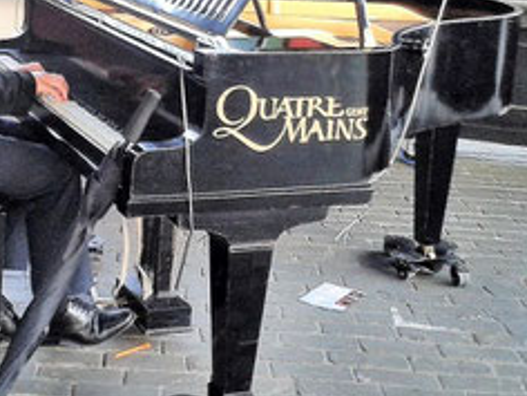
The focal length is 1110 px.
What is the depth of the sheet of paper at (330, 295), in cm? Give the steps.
Endpoints: (300, 300), (360, 292)
Actual span: about 20.6 cm
Span in pixels = sqrt((360 - 300)^2 + (300 - 292)^2) = 61 px
Depth = focal length * actual span / span in pixels = 1110 * 20.6 / 61 = 374.9 cm
